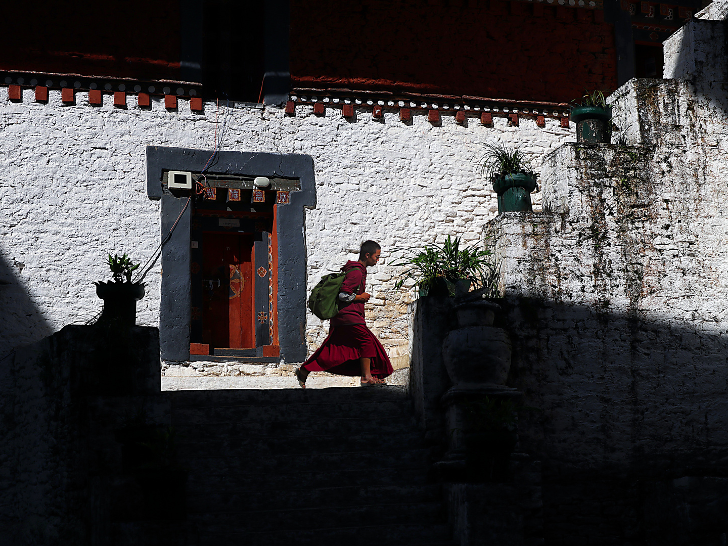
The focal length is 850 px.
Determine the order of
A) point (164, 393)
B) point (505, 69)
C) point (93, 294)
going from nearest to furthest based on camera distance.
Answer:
1. point (164, 393)
2. point (93, 294)
3. point (505, 69)

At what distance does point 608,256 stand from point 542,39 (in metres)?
3.88

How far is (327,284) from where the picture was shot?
9232 millimetres

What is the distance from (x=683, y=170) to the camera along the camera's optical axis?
8235 mm

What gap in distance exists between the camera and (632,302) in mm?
7810

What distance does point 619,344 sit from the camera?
771cm

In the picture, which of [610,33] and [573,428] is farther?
[610,33]

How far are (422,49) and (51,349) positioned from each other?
5.66 m

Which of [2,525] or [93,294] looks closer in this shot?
[2,525]

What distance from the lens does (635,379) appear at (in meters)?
7.68

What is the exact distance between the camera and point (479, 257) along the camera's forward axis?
869cm

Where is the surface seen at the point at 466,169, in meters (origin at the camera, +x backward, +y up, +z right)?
(-9.99, 1.21, 1.20)

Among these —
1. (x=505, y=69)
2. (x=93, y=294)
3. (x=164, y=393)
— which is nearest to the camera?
(x=164, y=393)

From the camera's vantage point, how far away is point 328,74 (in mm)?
9795

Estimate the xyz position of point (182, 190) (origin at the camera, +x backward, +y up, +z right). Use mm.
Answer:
(-9185, 887, -1958)

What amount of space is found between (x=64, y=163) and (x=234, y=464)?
4.16m

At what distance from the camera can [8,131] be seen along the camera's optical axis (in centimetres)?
891

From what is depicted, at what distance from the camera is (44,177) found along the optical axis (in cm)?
892

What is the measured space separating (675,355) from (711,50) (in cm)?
312

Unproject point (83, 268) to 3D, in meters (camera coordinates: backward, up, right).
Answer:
(-8.80, 0.04, -2.91)

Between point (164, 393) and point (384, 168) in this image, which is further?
point (384, 168)

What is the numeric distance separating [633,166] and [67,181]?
576cm

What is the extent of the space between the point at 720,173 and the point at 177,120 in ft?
18.6
